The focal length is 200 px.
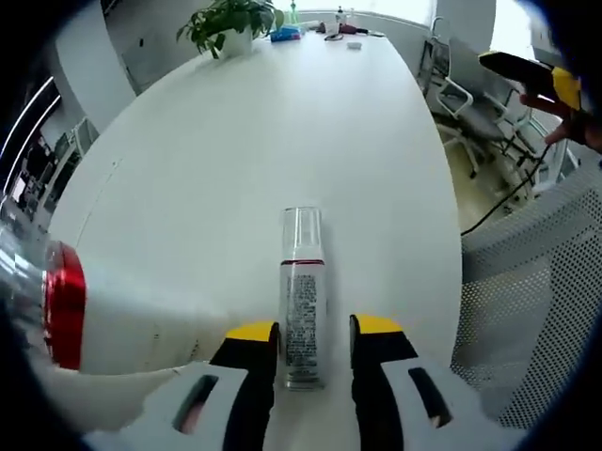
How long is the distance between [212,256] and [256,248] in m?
0.041

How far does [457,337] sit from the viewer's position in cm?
10.8

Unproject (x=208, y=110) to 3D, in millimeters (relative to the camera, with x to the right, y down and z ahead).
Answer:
(-175, -208, 287)

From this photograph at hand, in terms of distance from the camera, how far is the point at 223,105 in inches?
11.28

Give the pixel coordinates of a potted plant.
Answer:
(226, 23)

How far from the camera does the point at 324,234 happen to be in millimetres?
159

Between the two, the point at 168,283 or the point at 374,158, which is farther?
the point at 374,158

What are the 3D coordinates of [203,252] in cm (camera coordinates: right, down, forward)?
(-9.0, 2.4, 16.0)

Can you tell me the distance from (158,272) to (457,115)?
160.1 centimetres

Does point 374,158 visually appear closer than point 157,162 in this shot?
Yes

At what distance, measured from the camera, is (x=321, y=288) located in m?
0.111

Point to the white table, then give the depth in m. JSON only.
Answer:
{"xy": [282, 141], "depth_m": 0.217}

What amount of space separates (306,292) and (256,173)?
0.447 feet

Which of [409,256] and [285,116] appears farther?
[285,116]

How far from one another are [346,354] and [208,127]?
33.2 centimetres

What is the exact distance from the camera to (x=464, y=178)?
1.114 meters

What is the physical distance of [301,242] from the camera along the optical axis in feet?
0.413

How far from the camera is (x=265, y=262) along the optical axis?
152 millimetres

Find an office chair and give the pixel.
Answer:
[470, 103]

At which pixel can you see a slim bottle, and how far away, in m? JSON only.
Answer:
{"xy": [303, 305], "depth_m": 0.106}

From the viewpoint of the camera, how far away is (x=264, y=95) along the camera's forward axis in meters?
0.287

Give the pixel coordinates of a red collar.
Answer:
(61, 305)
